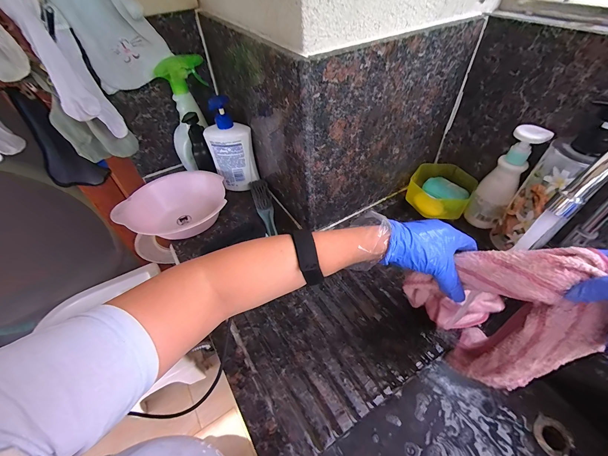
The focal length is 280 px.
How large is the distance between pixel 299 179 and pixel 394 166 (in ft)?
0.670

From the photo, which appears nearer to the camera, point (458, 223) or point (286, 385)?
point (286, 385)

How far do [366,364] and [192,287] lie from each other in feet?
0.880

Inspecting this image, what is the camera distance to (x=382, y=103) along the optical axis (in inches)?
16.49

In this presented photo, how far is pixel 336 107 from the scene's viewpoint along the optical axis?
379mm

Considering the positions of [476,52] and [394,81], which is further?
[476,52]

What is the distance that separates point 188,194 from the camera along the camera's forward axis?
586 mm

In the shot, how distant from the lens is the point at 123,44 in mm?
497

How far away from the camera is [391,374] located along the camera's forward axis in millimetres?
389

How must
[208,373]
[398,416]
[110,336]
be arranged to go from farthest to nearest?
[208,373] > [398,416] > [110,336]

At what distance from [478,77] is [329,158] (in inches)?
11.70

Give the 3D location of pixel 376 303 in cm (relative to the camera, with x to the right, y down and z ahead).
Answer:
(12.2, 12.8, 47.1)

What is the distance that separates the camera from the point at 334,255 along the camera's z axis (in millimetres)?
313

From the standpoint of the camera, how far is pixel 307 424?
0.334 m

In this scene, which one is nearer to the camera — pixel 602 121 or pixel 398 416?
pixel 602 121

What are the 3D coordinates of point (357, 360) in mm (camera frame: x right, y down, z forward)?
(76, 188, 397)

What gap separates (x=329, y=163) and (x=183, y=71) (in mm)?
349

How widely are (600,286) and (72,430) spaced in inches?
15.79

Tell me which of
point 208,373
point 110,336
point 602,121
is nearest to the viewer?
point 110,336

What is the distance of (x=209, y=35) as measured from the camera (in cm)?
53.2

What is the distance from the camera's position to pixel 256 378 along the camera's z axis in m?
0.367

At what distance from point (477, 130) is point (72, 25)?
68.0 centimetres

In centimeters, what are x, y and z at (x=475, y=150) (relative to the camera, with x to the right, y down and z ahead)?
(32.2, -14.4, 52.5)
